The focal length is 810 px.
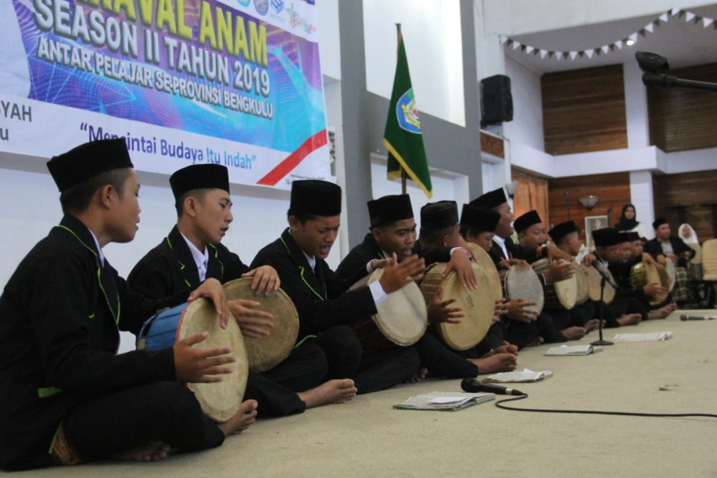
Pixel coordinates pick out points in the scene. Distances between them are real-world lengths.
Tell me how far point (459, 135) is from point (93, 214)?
26.3 feet

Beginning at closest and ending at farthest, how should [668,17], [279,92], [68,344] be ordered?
[68,344]
[279,92]
[668,17]

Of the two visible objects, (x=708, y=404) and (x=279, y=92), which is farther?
(x=279, y=92)

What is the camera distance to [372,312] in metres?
3.57

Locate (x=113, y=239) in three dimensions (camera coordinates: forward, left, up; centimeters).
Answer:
(252, 76, 0)

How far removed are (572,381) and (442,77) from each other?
700 cm

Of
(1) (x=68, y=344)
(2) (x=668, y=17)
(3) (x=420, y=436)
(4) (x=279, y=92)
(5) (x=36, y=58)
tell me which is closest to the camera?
(1) (x=68, y=344)

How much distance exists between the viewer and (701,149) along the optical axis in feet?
51.7

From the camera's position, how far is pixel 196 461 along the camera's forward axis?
2443mm

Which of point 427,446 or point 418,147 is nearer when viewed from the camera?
point 427,446

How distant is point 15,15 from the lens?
13.2ft

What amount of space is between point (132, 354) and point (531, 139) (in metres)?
13.6

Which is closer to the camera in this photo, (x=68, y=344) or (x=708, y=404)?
(x=68, y=344)

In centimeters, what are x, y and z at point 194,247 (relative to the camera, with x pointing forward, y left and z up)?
(342, 69, -4)

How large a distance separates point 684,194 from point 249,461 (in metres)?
15.1

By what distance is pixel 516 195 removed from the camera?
13.7m

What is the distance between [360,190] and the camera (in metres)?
7.71

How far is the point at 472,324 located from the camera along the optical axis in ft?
14.3

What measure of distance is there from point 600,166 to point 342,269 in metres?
12.1

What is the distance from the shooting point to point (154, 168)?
16.0 feet

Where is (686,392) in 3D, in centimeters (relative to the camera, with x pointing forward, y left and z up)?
(343, -139, -65)

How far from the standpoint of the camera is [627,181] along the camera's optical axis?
15305mm

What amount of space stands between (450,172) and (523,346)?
4523 mm
